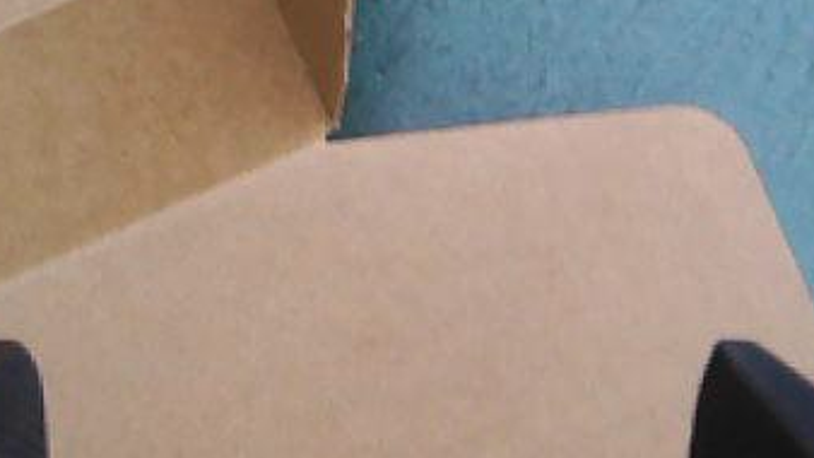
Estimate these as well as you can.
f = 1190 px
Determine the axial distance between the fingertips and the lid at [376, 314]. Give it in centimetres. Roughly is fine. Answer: That'd be 20 centimeters.
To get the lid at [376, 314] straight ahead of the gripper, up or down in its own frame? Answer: Move the gripper down.
